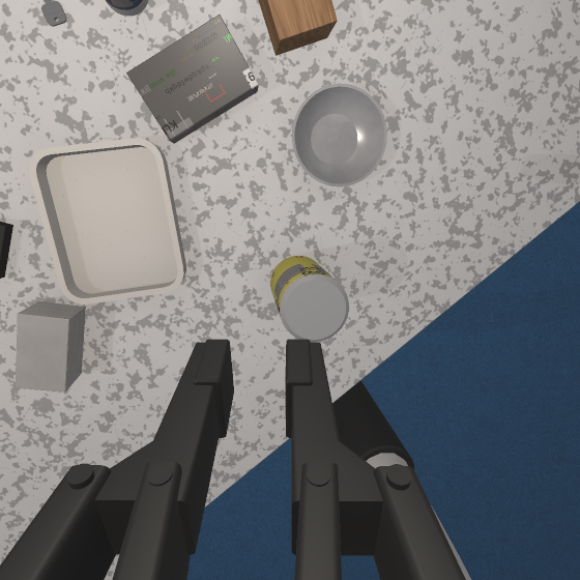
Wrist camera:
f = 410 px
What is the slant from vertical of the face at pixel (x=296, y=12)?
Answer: 90°
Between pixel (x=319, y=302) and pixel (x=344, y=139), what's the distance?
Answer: 0.202 meters
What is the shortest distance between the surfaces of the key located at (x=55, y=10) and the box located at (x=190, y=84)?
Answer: 0.080 meters
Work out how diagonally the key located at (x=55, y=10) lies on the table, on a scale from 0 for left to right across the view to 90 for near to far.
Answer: 71°
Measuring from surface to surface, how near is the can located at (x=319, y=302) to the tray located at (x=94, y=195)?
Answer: 0.099 meters
